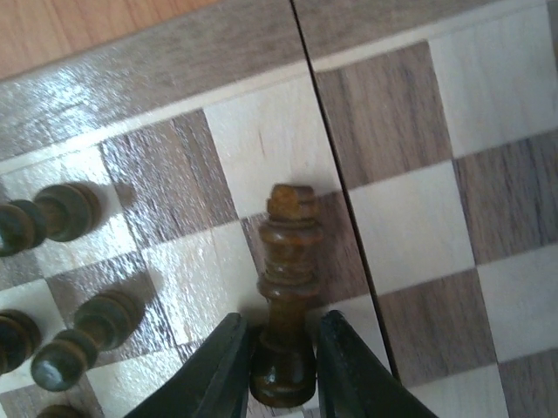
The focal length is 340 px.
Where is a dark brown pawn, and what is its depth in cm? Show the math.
Location: (63, 212)
Opposite edges: (40, 191), (52, 240)
Span in pixels = sqrt((52 - 40)^2 + (240 - 191)^2) = 50 px
Real span ≈ 1.3 cm
Depth = focal length * real span / span in pixels = 340 * 1.3 / 50 = 8.8 cm
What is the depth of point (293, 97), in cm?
8.6
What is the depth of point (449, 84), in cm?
8.5
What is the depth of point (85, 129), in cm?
8.9
